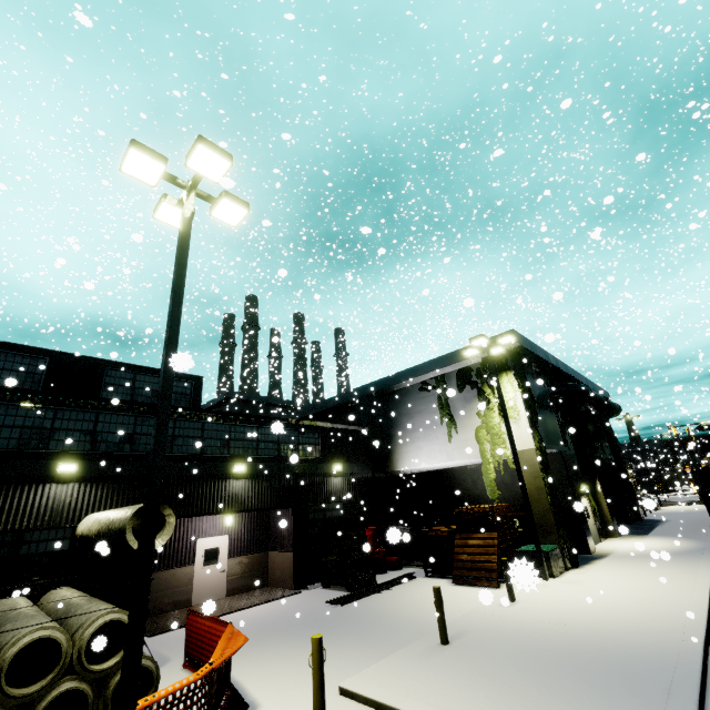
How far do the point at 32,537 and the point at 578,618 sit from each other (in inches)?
622

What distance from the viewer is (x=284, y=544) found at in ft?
55.8

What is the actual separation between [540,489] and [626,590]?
4.78 meters

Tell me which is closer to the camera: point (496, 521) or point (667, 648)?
point (667, 648)

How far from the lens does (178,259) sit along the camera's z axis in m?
6.71

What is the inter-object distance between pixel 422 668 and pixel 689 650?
17.4 feet

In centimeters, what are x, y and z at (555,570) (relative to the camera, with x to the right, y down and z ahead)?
(775, 835, 1374)

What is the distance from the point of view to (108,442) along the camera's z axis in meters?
12.9

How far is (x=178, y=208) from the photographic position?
25.8ft

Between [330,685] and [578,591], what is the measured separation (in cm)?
895

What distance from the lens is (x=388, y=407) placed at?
23.6m

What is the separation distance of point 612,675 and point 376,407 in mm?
18256

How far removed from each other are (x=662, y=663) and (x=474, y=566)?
8.14 meters

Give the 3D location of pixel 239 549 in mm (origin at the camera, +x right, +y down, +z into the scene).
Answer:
(-5465, 9178, 16734)

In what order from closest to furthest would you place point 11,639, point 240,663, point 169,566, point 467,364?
1. point 11,639
2. point 240,663
3. point 169,566
4. point 467,364

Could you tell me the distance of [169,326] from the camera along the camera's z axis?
6.16 metres

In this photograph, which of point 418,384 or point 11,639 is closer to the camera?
point 11,639

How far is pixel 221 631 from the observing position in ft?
26.2

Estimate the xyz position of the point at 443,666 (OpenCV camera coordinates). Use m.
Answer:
(1.84, 6.50, 7.41)

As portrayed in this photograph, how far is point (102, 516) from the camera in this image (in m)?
10.1

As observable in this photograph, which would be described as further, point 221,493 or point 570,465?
point 570,465

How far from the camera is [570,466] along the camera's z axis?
2094 centimetres

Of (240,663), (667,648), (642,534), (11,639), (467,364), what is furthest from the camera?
(642,534)
